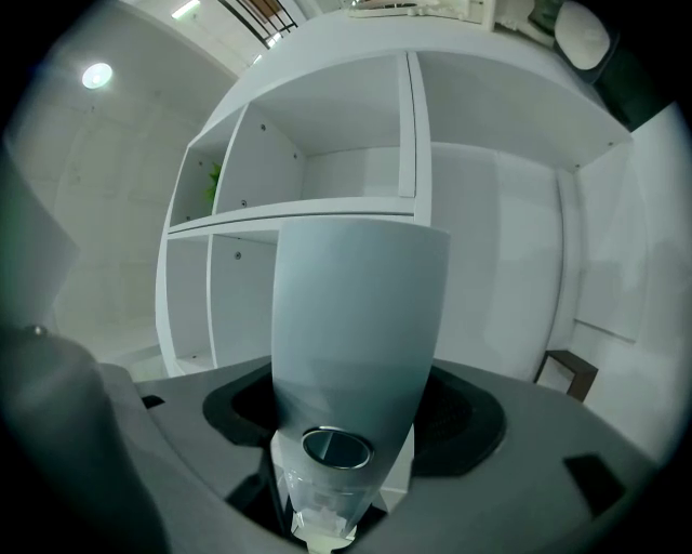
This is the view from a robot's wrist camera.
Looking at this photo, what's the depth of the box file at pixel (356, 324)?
0.051 m

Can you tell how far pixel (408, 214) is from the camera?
0.135 m

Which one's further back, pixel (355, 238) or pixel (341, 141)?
Pixel (341, 141)

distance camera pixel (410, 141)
0.125 m

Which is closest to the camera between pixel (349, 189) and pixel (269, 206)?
Pixel (269, 206)

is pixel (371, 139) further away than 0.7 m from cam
No

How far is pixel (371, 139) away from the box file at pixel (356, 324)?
0.454 m

